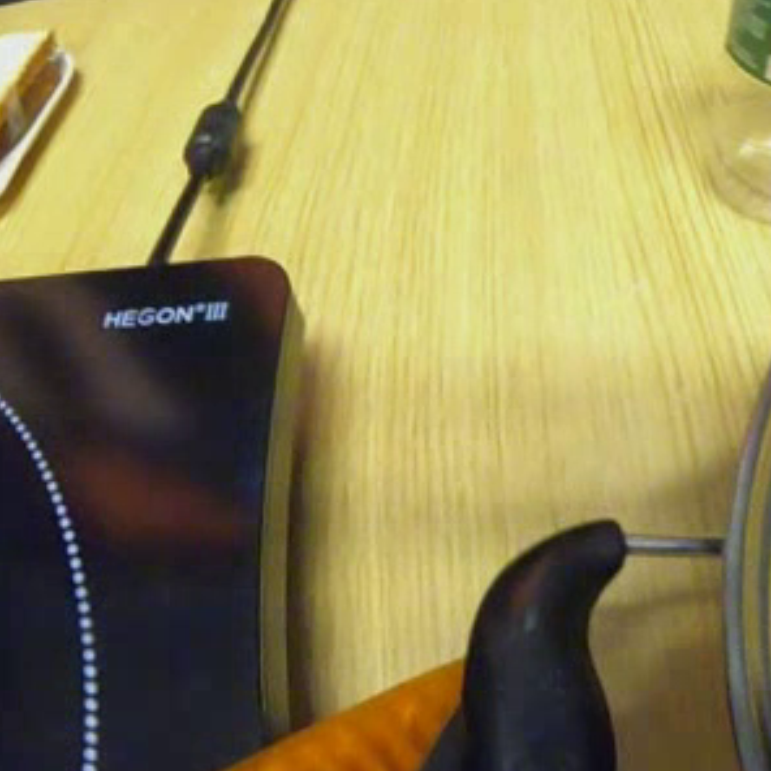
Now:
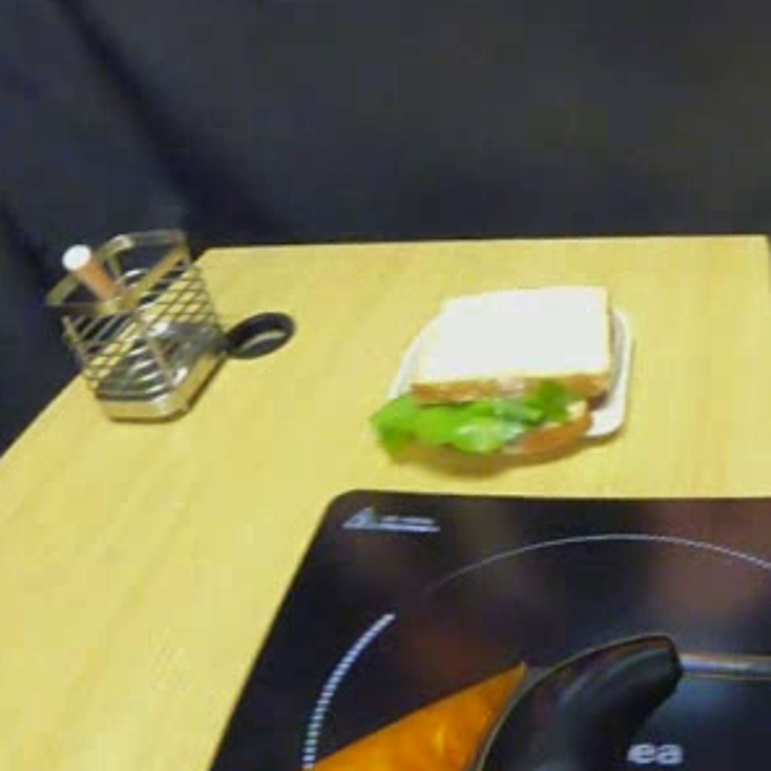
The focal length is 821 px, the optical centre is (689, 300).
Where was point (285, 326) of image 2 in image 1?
out of view
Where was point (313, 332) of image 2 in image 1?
out of view
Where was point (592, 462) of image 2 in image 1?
out of view
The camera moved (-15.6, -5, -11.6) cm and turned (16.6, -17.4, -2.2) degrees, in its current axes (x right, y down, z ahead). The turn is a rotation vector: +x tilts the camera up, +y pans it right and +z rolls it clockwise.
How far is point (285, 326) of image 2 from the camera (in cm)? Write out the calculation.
Same point in image 1: out of view, so can't triangulate
Depth ≈ 51.6 cm
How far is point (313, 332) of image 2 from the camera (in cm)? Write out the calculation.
Same point in image 1: out of view, so can't triangulate
Depth ≈ 51.2 cm
